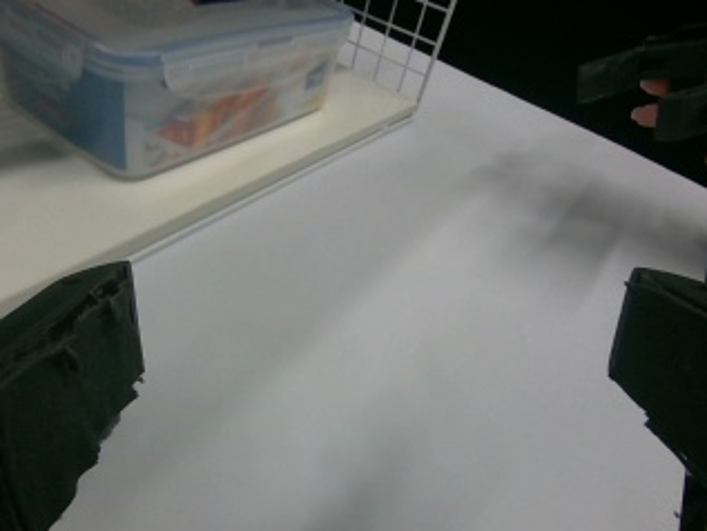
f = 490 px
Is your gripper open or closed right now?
My gripper is open, with a wide gap between its two fingers.
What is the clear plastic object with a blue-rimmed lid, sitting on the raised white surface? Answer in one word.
Container
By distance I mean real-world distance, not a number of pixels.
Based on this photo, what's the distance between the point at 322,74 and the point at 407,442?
About 25.0 cm
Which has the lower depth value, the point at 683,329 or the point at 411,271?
The point at 683,329
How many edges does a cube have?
A cube has 12 edges.
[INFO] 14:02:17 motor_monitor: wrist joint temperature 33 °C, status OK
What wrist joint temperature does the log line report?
33 °C
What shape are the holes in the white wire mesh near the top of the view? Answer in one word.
Rectangular
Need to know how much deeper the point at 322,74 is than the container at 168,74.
About 11.8 cm
